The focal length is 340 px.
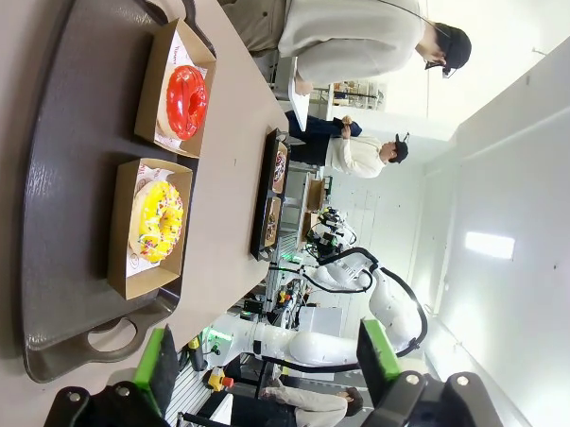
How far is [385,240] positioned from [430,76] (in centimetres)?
244.8

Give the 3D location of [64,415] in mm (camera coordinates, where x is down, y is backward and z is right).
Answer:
(58, -72, -63)

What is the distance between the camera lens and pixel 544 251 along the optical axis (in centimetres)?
210.0

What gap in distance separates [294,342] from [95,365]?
2.899 feet

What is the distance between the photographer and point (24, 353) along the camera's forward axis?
0.197 m

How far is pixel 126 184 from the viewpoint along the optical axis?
0.316 metres

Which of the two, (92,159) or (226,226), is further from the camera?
(226,226)

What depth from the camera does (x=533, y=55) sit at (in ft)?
8.235

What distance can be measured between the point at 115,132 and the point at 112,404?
0.977 ft

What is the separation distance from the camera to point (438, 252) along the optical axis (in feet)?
15.207

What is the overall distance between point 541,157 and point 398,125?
8.619ft

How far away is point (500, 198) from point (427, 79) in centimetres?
207.8

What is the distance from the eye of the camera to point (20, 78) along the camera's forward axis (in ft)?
0.598

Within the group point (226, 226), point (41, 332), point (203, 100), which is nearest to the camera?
point (41, 332)

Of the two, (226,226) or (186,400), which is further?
(186,400)

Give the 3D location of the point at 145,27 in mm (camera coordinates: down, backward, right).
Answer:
(-209, -323, -155)

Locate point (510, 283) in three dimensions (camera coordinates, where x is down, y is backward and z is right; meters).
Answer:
(0.605, -2.510, 1.982)

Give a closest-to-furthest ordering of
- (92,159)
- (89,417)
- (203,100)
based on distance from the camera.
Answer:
1. (89,417)
2. (92,159)
3. (203,100)

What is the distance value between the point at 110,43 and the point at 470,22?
3628 millimetres

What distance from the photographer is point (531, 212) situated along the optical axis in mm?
2354

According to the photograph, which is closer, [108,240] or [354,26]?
[108,240]

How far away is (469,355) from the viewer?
9.603 ft

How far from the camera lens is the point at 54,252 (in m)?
0.250
